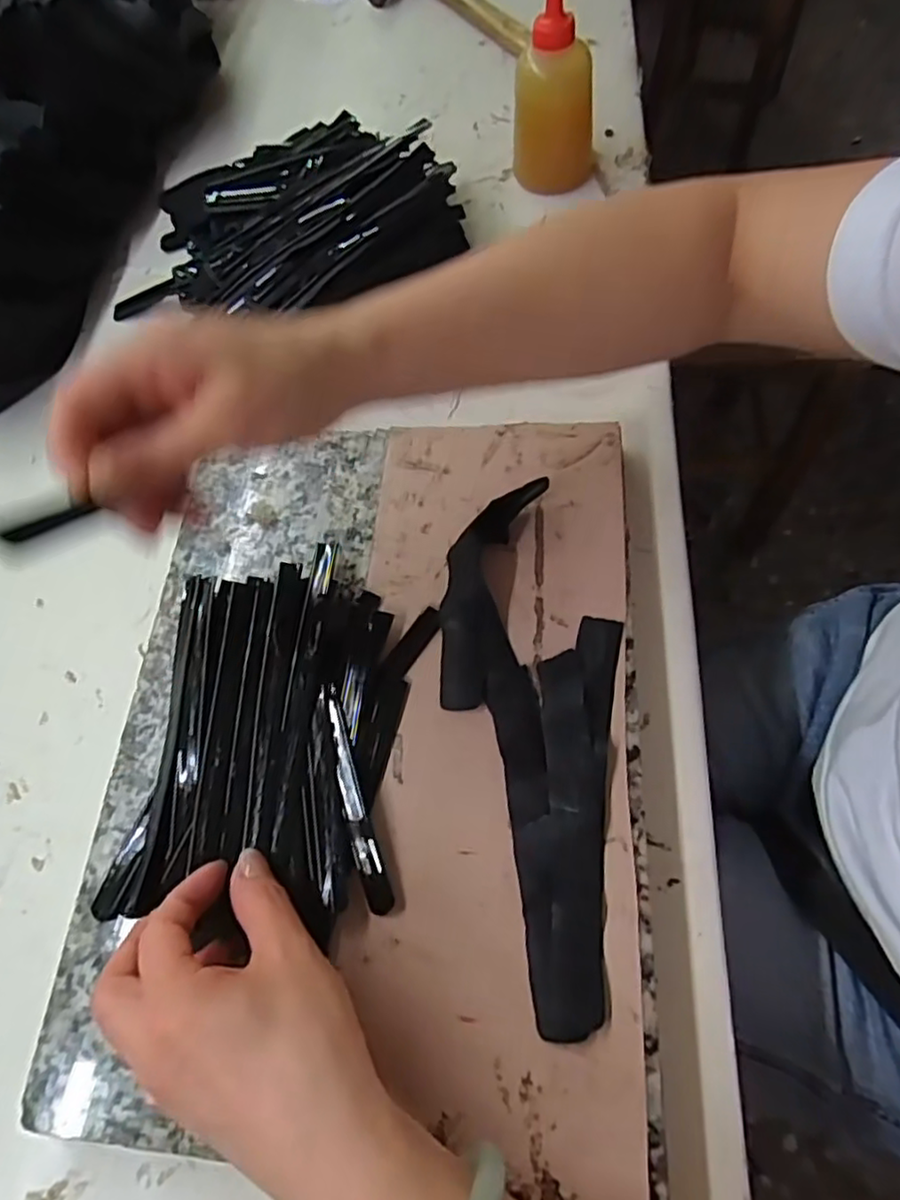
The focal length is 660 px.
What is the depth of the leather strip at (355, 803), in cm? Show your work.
Edge pixels: (324, 688), (387, 915)
Actual span ~ 11.7 cm
Span in the image = sqrt((387 - 324)**2 + (915 - 688)**2) = 236 px
Distance from the camera = focal length * actual span / span in the image = 660 * 11.7 / 236 = 32.7 cm
